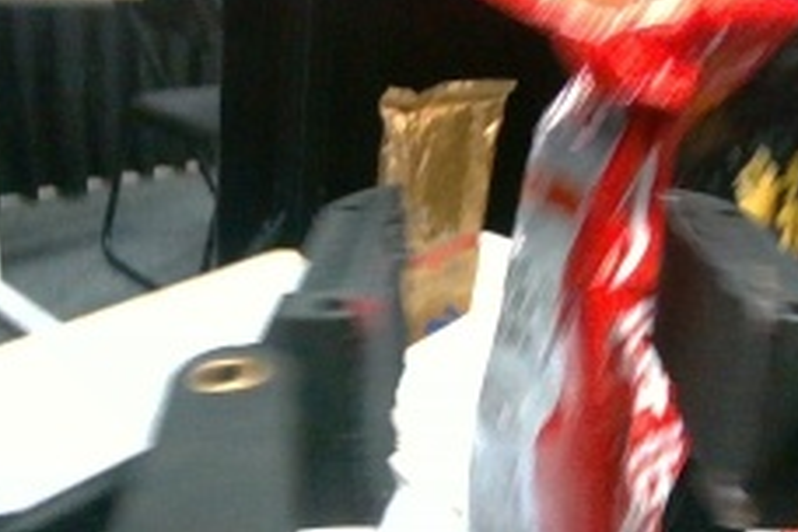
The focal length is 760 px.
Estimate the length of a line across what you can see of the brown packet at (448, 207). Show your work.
True size ≈ 13.4 cm
Edge pixels: (448, 82), (448, 320)
Size in pixels = 320 − 82 = 238 px
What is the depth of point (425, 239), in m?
0.401
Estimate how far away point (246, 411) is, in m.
0.066
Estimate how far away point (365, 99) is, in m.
1.504
